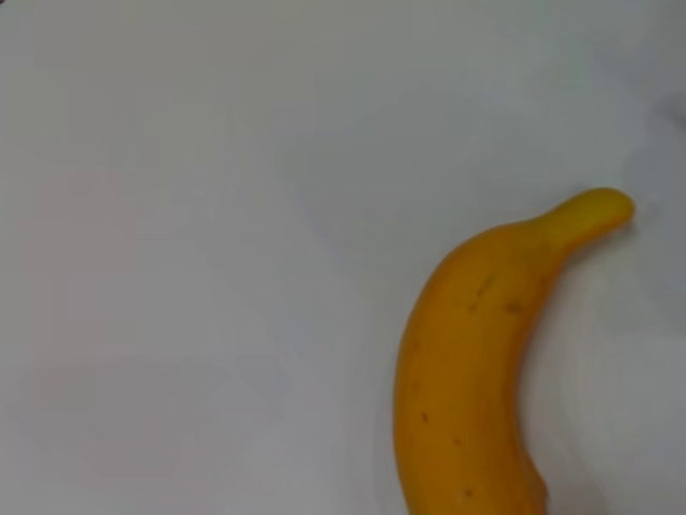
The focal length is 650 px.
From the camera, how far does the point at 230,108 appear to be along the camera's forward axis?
28.7cm

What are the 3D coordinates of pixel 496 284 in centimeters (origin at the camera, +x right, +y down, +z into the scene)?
(4.5, 0.7, 18.1)

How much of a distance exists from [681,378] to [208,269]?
16.8 centimetres

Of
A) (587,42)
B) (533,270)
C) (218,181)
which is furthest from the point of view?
(218,181)

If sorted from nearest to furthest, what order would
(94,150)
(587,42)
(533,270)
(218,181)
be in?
(533,270) < (587,42) < (218,181) < (94,150)

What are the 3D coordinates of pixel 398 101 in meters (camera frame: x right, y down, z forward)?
(0.024, -0.062, 0.255)

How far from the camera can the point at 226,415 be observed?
23.3 centimetres

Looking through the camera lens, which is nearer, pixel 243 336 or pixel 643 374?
pixel 643 374

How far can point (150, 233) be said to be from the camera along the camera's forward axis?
278mm

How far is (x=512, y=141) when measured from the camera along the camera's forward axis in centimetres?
23.0

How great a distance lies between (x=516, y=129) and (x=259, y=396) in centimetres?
13.0

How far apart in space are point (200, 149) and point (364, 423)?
142mm

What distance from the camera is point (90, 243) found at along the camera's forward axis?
29.0 cm

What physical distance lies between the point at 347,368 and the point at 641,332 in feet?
0.30

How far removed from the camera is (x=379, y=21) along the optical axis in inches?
10.74

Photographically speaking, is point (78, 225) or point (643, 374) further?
point (78, 225)

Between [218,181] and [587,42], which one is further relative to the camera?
[218,181]

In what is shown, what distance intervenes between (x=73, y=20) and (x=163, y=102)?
0.09m

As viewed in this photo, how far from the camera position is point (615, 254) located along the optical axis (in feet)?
0.66

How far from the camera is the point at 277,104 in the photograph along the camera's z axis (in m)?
0.28

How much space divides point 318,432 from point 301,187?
9.5 centimetres

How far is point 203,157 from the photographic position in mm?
283

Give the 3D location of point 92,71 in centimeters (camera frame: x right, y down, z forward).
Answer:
(-12.2, -9.5, 33.2)
